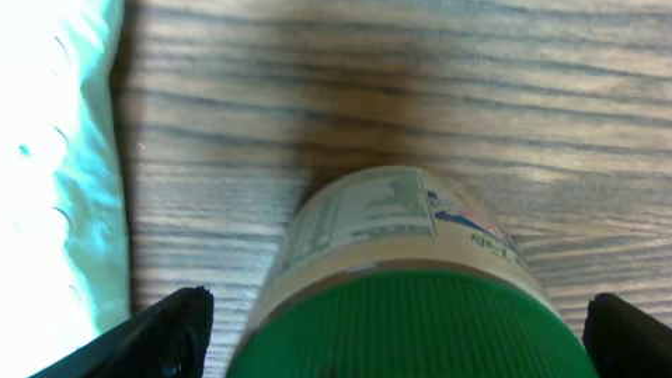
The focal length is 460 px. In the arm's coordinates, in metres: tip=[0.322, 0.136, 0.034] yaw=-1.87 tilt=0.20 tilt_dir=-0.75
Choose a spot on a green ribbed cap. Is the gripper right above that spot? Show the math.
Green ribbed cap: pixel (406, 346)
Where the gripper would land: (389, 230)
Gap right in the image ≈ -0.001 m
Gap up in the image ≈ 0.017 m (measured in the arm's xy plane; from this camera angle, the point appears below the landing spot)
Image right, in the arm's axes = (cos(yaw), sin(yaw)) = (cos(-1.87), sin(-1.87)) = (-0.295, -0.956)
Image up, in the arm's axes = (-sin(yaw), cos(yaw)) = (0.956, -0.295)
Move = gap right * image right + gap up * image up = -0.001 * (-0.295, -0.956) + 0.017 * (0.956, -0.295) = (0.017, -0.004) m
Goal = tip + move = (0.322, 0.136) + (0.017, -0.004) = (0.339, 0.132) m
Distance to move = sqrt(0.017^2 + (-0.004)^2) = 0.017 m
Lined up (within 0.02 m)? 0.017 < 0.02, so yes
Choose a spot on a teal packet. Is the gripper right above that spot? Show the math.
Teal packet: pixel (27, 120)
Where the gripper would land: (389, 230)
Gap right in the image ≈ -0.078 m
Gap up in the image ≈ 0.039 m
Image right, in the arm's axes = (cos(yaw), sin(yaw)) = (cos(-1.87), sin(-1.87)) = (-0.295, -0.956)
Image up, in the arm's axes = (-sin(yaw), cos(yaw)) = (0.956, -0.295)
Move = gap right * image right + gap up * image up = -0.078 * (-0.295, -0.956) + 0.039 * (0.956, -0.295) = (0.060, 0.063) m
Goal = tip + move = (0.322, 0.136) + (0.060, 0.063) = (0.382, 0.199) m
Distance to move = sqrt(0.060^2 + 0.063^2) = 0.087 m
Lined up (within 0.02 m)? 0.087 >= 0.02, so no
